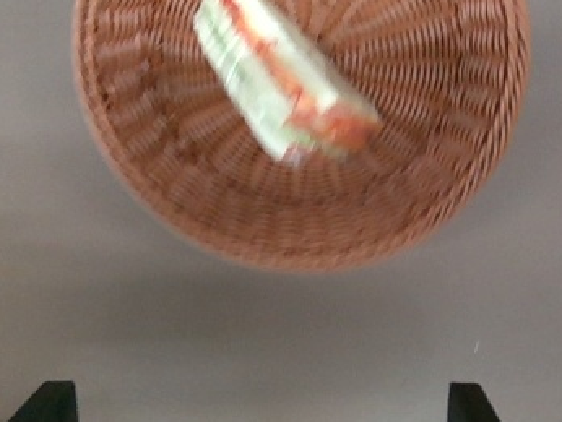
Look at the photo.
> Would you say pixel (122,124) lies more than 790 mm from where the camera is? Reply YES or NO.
NO
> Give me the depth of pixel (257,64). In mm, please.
367
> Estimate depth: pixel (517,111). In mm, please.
400
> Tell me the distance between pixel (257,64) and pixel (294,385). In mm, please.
320
